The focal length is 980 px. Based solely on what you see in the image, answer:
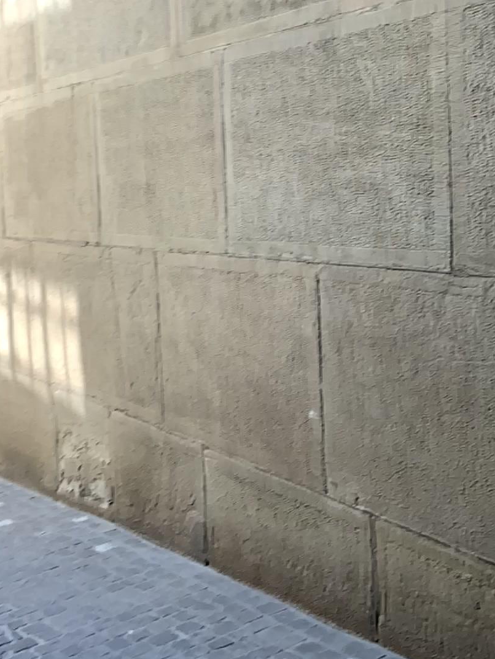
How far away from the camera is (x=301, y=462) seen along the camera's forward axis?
13.0 ft

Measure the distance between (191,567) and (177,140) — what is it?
6.51 ft

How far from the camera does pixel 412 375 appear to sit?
131 inches

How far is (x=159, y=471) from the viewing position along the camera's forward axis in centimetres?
505

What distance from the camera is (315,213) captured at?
12.1ft

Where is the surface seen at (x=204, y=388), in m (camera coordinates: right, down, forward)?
(-0.19, 0.27, 4.54)

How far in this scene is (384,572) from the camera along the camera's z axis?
11.8 ft

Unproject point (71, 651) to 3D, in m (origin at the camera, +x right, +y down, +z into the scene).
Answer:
(-0.68, 1.23, 3.95)

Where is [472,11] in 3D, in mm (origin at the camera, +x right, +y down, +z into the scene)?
(681, -964, 2889)

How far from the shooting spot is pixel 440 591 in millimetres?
3346

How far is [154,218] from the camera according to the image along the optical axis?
4.78 metres

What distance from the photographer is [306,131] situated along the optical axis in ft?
12.0

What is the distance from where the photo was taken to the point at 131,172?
4.95m
